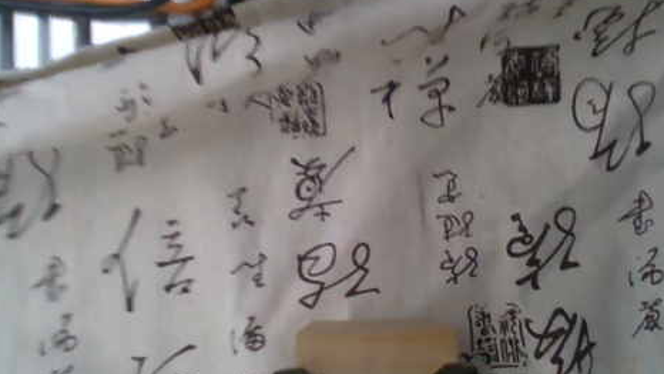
Input: What's the distance to pixel [130, 170] from the camera position, in cm?
Output: ~33.8 centimetres
Input: How far does the camera sit from pixel [311, 29], in cm?
Output: ~28.5 centimetres
Input: Estimate depth: pixel [486, 209]. Report lengths in cm.
Output: ~32.0 centimetres
Input: Give me the range from the camera to pixel [134, 162]. Report lengths in cm.
Output: ~33.8 centimetres
Input: Please determine how far apart pixel [27, 143] and pixel [130, 170] are. Report lengths in cm.
Output: ~5.1 centimetres
